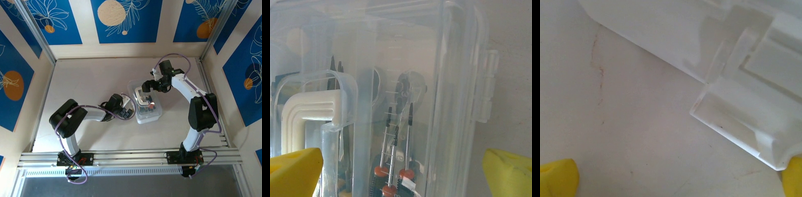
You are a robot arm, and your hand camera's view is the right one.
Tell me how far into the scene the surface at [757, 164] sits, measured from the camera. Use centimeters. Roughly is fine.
10 centimeters
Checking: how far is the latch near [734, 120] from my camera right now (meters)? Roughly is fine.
0.10 meters
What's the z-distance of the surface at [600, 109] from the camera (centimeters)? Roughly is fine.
11 centimeters
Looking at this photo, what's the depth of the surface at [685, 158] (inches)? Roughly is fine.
4 inches
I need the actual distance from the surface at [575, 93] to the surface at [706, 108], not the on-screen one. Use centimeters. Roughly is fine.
7 centimeters
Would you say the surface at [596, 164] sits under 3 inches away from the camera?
no
